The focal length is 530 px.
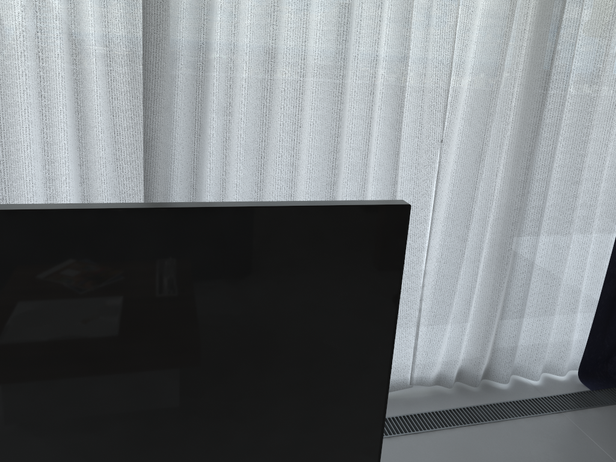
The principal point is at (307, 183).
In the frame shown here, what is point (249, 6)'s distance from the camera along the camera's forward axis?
1.79 meters

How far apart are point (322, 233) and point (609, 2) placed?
2055mm

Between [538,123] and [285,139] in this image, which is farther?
[538,123]

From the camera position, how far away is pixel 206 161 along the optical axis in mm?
1862

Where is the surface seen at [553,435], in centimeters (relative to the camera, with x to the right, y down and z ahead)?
(99, 102, 215)

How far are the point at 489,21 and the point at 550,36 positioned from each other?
252mm

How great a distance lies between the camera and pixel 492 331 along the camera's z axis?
7.69 feet

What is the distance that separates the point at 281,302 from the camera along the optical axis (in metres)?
0.56

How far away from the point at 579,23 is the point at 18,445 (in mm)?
2241

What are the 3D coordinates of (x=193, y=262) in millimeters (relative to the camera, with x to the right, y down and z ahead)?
(-113, 78, 524)

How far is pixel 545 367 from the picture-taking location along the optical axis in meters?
2.55

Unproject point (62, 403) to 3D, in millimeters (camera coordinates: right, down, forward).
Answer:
(-243, 218, 525)

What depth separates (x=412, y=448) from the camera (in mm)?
2025

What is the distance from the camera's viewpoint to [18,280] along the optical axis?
484 millimetres

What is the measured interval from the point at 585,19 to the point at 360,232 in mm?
2032

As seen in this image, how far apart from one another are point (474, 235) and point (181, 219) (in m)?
1.92

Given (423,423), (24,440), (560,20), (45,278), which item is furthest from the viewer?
(423,423)

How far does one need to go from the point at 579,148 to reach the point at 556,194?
0.22 m

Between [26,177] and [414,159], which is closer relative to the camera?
[26,177]

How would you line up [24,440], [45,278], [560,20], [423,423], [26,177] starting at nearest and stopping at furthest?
[45,278]
[24,440]
[26,177]
[560,20]
[423,423]

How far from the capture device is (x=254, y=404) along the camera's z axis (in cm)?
58

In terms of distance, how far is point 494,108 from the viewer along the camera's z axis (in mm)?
2023
